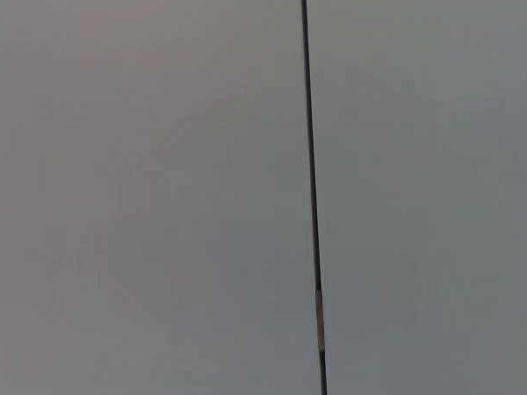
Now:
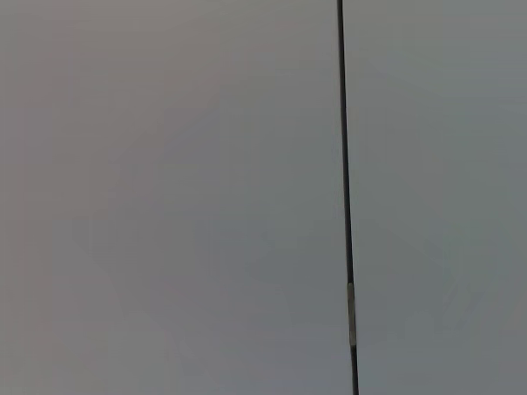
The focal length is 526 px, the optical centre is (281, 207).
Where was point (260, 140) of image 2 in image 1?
[231, 153]
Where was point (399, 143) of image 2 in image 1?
[362, 155]
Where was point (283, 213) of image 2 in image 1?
[253, 222]
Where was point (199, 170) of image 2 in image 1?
[171, 181]
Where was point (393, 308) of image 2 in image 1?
[358, 313]
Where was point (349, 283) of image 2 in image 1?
[317, 290]
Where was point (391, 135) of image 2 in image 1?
[355, 148]
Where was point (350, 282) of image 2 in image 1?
[318, 289]
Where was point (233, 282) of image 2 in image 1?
[204, 290]
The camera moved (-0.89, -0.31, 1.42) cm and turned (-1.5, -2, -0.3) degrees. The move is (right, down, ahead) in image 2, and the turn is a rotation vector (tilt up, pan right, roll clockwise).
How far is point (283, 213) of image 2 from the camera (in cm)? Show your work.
Match in image 1: (253, 222)
Lens distortion: small
Corrected for the turn = (253, 222) rotated by (1.5, 2, 0.3) degrees = (271, 208)
Parallax in x = 271 - 283 = -12 px
Pixels from centre = 271 - 281 = -10 px
Depth = (focal length * move right - pixels from centre * move ahead) / parallax = (526 * (-0.89) - (-10) * 1.42) / (-12) = (-468.14 - (-14.2)) / (-12) = -453.94 / (-12) = 37.8 cm
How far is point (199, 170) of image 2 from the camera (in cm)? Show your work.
Match in image 1: (171, 181)
Lens distortion: small
Corrected for the turn = (171, 181) rotated by (1.5, 2, 0.3) degrees = (190, 167)
Parallax in x = 190 - 199 = -9 px, too small to triangulate
Estimated depth ~ 38.9 cm
